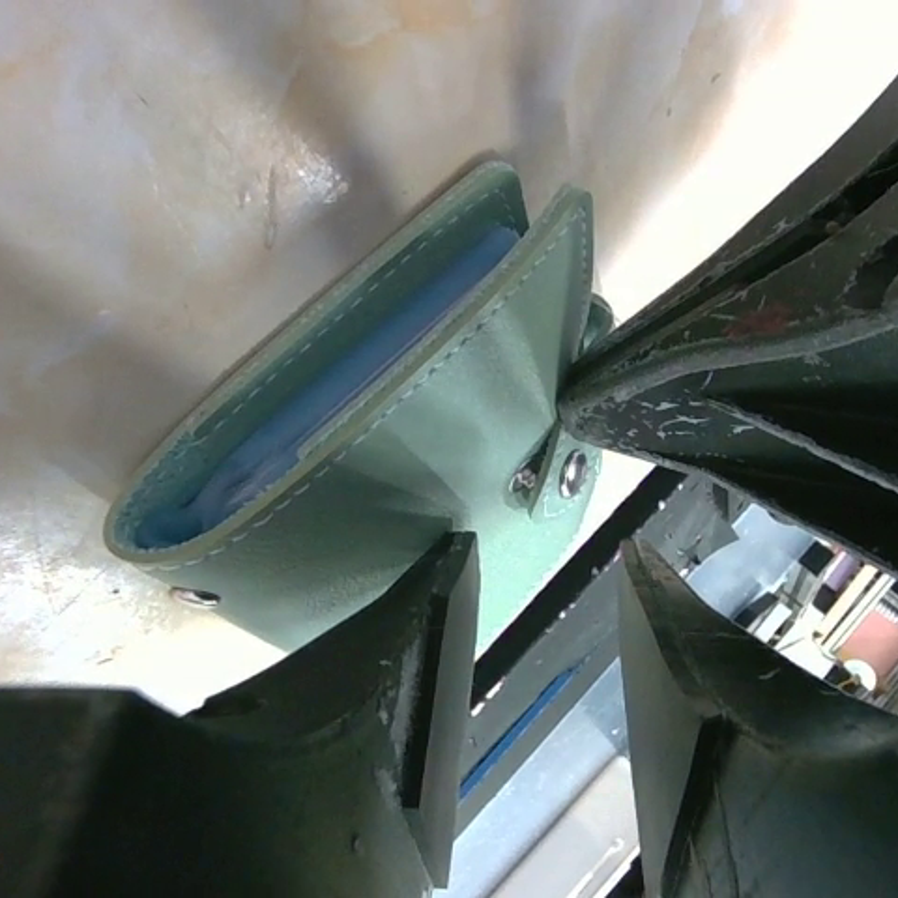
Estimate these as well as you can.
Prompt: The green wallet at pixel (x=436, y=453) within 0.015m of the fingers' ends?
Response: no

